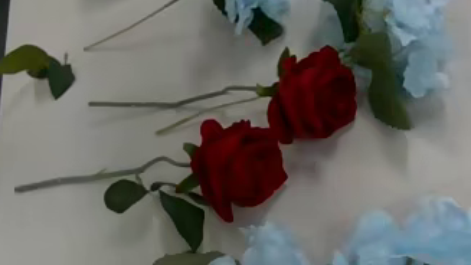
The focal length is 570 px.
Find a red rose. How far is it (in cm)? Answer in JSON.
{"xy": [242, 164], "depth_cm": 46.9}
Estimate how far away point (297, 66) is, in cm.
50.6
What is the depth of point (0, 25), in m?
2.447
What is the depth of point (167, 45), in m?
0.682
